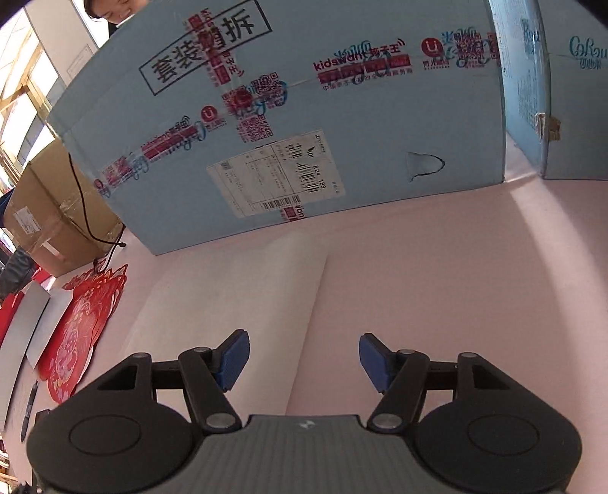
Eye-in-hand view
Distance from the surface at (x=464, y=82) to the surface at (x=94, y=166), in cm? Format: JSON
Answer: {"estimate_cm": 40.7}
Compared with the surface at (x=230, y=110), is the surface at (x=464, y=82) farther from the camera? Format: JSON
Answer: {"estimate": false}
How far into the scene is the surface at (x=350, y=411), counting from the camera, in cm? Format: JSON
Answer: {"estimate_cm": 16.4}
From the surface at (x=524, y=353), how far is the surface at (x=290, y=205), in cm? Format: JSON
Answer: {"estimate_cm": 25.4}
What's the camera's distance to the surface at (x=290, y=205), in cm? Format: JSON
Answer: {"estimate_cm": 29.5}
Please report the distance between the lens and the surface at (x=94, y=166). Use cm. Format: JSON
Answer: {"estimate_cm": 26.7}
So how far away from us is the surface at (x=524, y=353) in this picture, in cm? Format: JSON
Answer: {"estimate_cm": 13.7}
